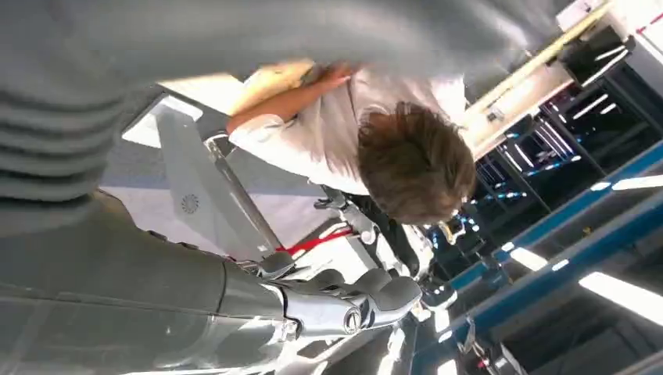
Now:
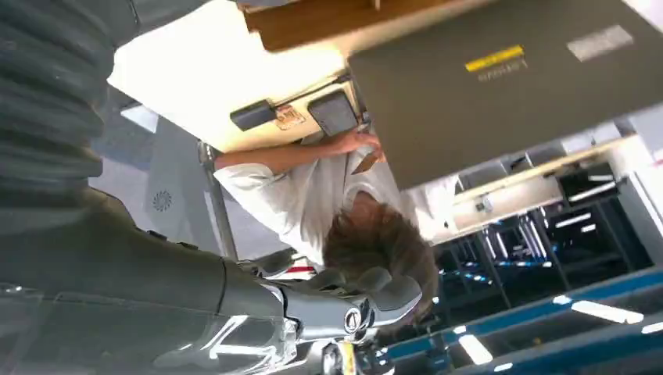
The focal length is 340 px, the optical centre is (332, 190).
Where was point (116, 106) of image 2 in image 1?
[117, 131]
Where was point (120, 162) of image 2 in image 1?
[139, 188]
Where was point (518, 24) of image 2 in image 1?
out of view
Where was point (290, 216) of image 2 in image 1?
[313, 154]
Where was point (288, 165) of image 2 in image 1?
[294, 109]
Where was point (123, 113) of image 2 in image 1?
[125, 136]
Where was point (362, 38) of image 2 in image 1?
out of view
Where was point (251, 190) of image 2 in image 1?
[269, 140]
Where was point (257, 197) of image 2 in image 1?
[277, 144]
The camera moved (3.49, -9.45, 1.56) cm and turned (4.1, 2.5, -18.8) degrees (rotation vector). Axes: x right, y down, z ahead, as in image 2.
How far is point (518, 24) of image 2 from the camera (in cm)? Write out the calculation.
Same point in image 1: out of view, so can't triangulate
Estimated depth ≈ 46.2 cm
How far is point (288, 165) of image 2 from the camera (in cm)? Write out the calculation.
Same point in image 1: (294, 109)
Lens distortion: small
With the camera's turn undone = (294, 109) rotated by (-4.1, -2.5, 18.8) degrees = (304, 123)
Shift in y = 123 - 165 = -42 px
Pixels from centre = 123 - 190 = -67 px
Depth = (focal length * move down - pixels from centre * move ahead) / shift = (340 * (-9.45) - (-67) * 1.56) / (-42) = (-3213 - (-104.52)) / (-42) = -3108.48 / (-42) = 74.0 cm
